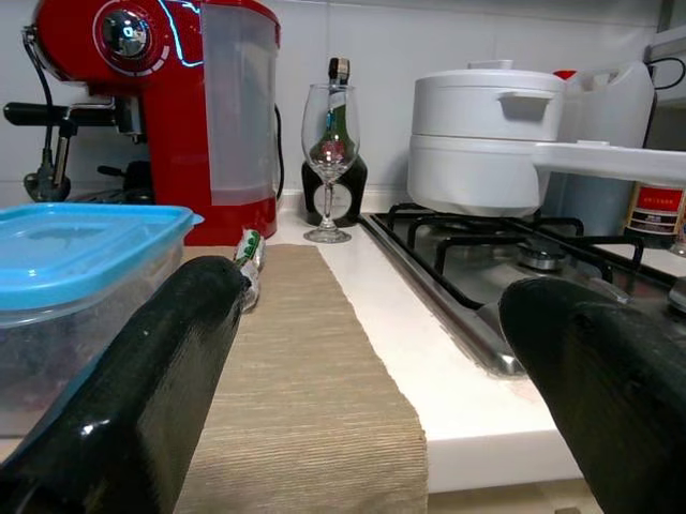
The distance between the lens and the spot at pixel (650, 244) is 0.60 m.
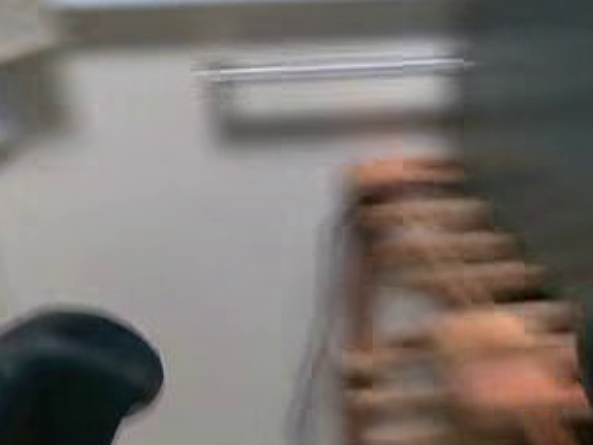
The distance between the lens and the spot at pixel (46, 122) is 0.57 m.
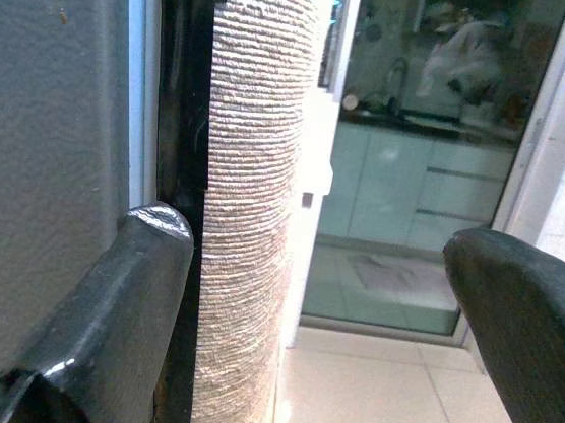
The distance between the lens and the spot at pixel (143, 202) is 0.10 m.
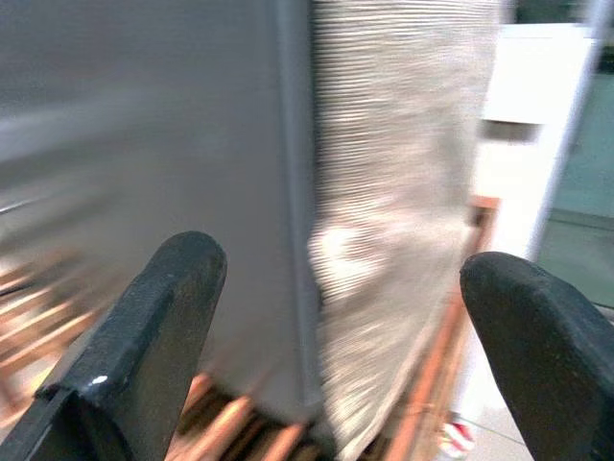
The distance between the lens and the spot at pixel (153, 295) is 0.07 m.
